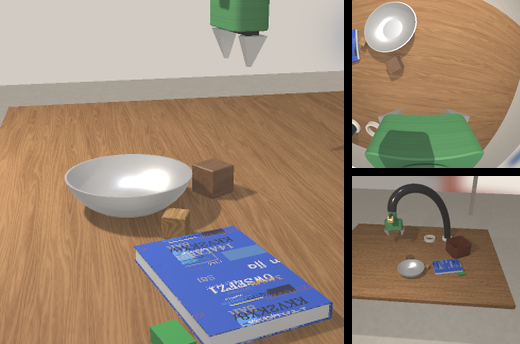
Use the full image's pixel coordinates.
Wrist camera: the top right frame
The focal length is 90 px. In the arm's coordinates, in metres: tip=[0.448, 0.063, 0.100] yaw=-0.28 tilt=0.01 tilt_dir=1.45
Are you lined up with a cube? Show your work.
Cube: pixel (363, 42)
Where the gripper would land: (423, 84)
Gap right in the picture ≈ -0.213 m
Gap up in the picture ≈ 0.165 m
Picture right, in the arm's axes = (cos(yaw), sin(yaw)) = (cos(-0.28), sin(-0.28)) = (0.961, -0.276)
Picture up, in the arm's axes = (-sin(yaw), cos(yaw)) = (0.276, 0.961)
Move = gap right × picture right + gap up × picture up = -0.213 × (0.961, -0.276) + 0.165 × (0.276, 0.961) = (-0.159, 0.217) m
Target = tip + move = (0.448, 0.063) + (-0.159, 0.217) = (0.289, 0.280) m
Length of the move = √((-0.159)² + 0.217²) = 0.269 m
Lined up (within 0.02 m)? 0.269 ≥ 0.02, so no
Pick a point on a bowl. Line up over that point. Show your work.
Bowl: pixel (390, 26)
Where the gripper would land: (423, 84)
Gap right in the picture ≈ -0.117 m
Gap up in the picture ≈ 0.213 m
Picture right, in the arm's axes = (cos(yaw), sin(yaw)) = (cos(-0.28), sin(-0.28)) = (0.961, -0.276)
Picture up, in the arm's axes = (-sin(yaw), cos(yaw)) = (0.276, 0.961)
Move = gap right × picture right + gap up × picture up = -0.117 × (0.961, -0.276) + 0.213 × (0.276, 0.961) = (-0.054, 0.237) m
Target = tip + move = (0.448, 0.063) + (-0.054, 0.237) = (0.394, 0.300) m
Length of the move = √((-0.054)² + 0.237²) = 0.243 m
Lined up to begin with (within 0.02 m)? 0.243 ≥ 0.02, so no
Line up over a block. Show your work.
Block: pixel (394, 64)
Where the gripper would land: (423, 84)
Gap right in the picture ≈ -0.089 m
Gap up in the picture ≈ 0.076 m
Picture right, in the arm's axes = (cos(yaw), sin(yaw)) = (cos(-0.28), sin(-0.28)) = (0.961, -0.276)
Picture up, in the arm's axes = (-sin(yaw), cos(yaw)) = (0.276, 0.961)
Move = gap right × picture right + gap up × picture up = -0.089 × (0.961, -0.276) + 0.076 × (0.276, 0.961) = (-0.065, 0.098) m
Target = tip + move = (0.448, 0.063) + (-0.065, 0.098) = (0.383, 0.161) m
Length of the move = √((-0.065)² + 0.098²) = 0.118 m
Lined up to begin with (within 0.02 m)? 0.118 ≥ 0.02, so no
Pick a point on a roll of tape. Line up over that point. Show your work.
Roll of tape: pixel (369, 129)
Where the gripper would land: (423, 84)
Gap right in the picture ≈ -0.289 m
Gap up in the picture ≈ -0.241 m
Picture right, in the arm's axes = (cos(yaw), sin(yaw)) = (cos(-0.28), sin(-0.28)) = (0.961, -0.276)
Picture up, in the arm's axes = (-sin(yaw), cos(yaw)) = (0.276, 0.961)
Move = gap right × picture right + gap up × picture up = -0.289 × (0.961, -0.276) + (-0.241) × (0.276, 0.961) = (-0.344, -0.152) m
Target = tip + move = (0.448, 0.063) + (-0.344, -0.152) = (0.104, -0.089) m
Length of the move = √((-0.344)² + (-0.152)²) = 0.376 m
Lined up to begin with (within 0.02 m)? 0.376 ≥ 0.02, so no
